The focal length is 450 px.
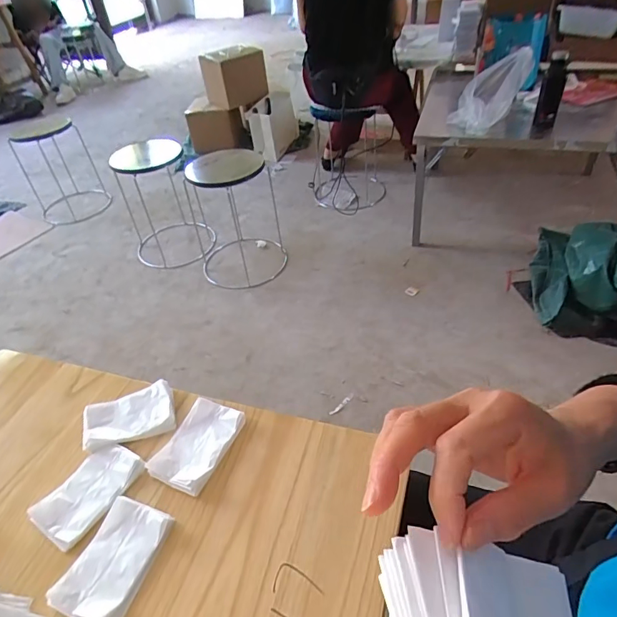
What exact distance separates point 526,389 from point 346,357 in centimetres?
49.6

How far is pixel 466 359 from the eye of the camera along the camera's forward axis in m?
1.288

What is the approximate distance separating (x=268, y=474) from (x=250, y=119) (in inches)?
77.40

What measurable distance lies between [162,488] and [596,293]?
1.254 meters

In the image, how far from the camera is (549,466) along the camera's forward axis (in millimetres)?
233

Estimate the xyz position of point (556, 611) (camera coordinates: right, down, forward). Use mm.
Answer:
(125, 153, 226)

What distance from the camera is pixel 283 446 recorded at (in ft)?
2.010

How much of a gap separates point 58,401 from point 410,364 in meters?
0.886

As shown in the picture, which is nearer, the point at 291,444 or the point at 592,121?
the point at 291,444

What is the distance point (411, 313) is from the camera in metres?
1.410

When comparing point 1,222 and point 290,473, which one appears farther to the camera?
point 1,222

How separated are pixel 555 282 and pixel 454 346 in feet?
1.261

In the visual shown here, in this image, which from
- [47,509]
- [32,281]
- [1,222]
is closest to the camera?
[47,509]

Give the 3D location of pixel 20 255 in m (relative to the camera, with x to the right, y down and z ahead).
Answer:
(-1.193, -0.218, 1.848)

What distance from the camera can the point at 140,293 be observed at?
1.592m

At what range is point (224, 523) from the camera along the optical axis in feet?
1.788

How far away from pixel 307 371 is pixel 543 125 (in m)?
1.009

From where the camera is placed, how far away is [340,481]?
57.5 centimetres

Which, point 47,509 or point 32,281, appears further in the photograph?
point 32,281

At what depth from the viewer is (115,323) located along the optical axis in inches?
57.06

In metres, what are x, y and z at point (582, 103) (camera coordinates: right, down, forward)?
(0.886, -0.664, 1.445)

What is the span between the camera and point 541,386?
47.32 inches

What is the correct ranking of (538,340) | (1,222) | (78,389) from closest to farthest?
(78,389)
(538,340)
(1,222)
